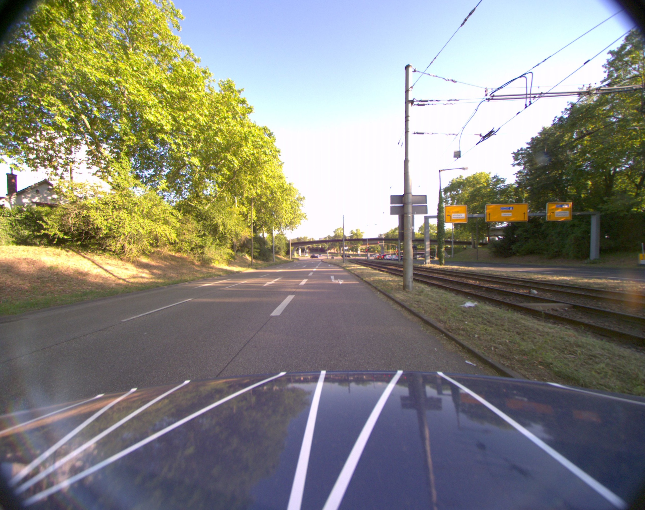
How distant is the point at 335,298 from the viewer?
8584mm

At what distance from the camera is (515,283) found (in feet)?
38.5

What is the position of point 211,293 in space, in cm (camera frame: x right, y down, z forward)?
(-535, 172, 1077)

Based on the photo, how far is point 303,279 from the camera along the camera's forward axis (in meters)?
15.9

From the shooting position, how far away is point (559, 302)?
7360mm

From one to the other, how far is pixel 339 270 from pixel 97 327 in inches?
731

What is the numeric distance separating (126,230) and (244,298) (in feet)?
32.9

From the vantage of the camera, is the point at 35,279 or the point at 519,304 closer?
the point at 519,304

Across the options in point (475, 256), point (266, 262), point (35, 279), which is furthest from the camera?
point (475, 256)

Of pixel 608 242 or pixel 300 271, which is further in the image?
pixel 608 242

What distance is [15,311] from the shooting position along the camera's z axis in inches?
277

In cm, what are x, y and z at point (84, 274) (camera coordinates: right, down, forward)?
(-1300, 92, 1230)

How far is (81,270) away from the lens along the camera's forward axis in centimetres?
1256

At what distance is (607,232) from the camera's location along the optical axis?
26.5m

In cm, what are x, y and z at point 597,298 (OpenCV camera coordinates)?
(976, 146, 806)

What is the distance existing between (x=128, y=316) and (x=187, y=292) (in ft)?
15.4

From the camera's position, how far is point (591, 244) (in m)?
25.5

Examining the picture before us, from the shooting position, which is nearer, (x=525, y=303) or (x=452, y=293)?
(x=525, y=303)

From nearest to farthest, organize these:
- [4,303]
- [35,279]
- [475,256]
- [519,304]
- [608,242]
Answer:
[519,304] < [4,303] < [35,279] < [608,242] < [475,256]

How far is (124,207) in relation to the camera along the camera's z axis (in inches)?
637

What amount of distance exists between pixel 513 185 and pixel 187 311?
192ft

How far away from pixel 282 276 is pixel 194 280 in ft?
21.1

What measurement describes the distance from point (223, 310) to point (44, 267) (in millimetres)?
11485
